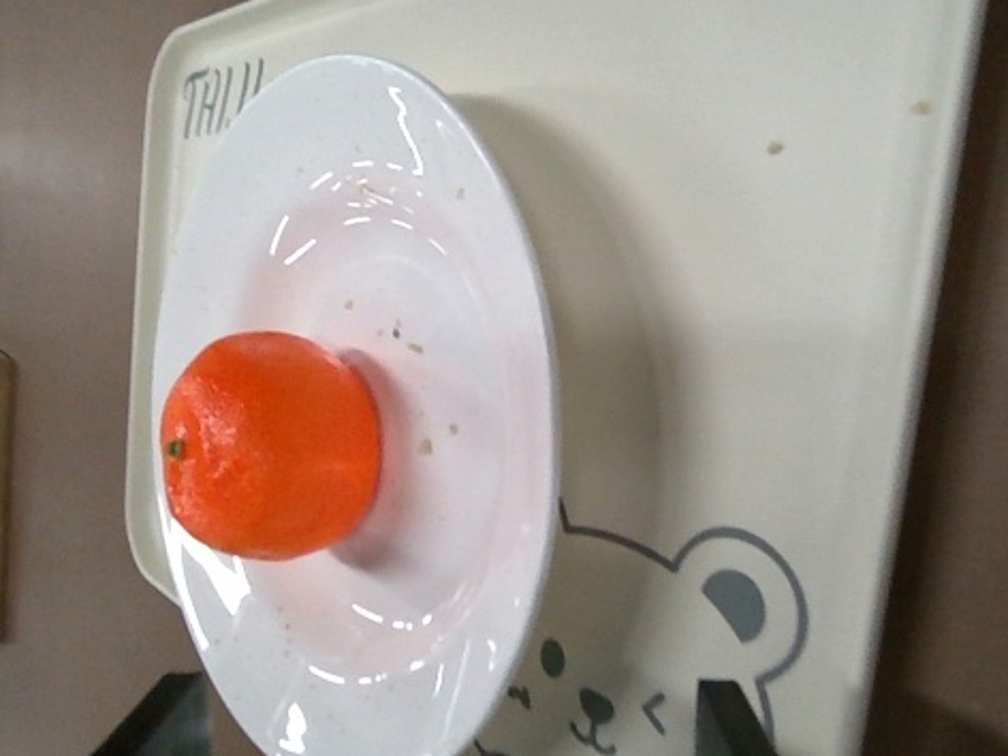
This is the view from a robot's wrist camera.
true width of the fruit seen at x=268, y=434 (inches)	2.5
the plate seen at x=353, y=223–the fruit seen at x=268, y=434 distance (inches)	2.9
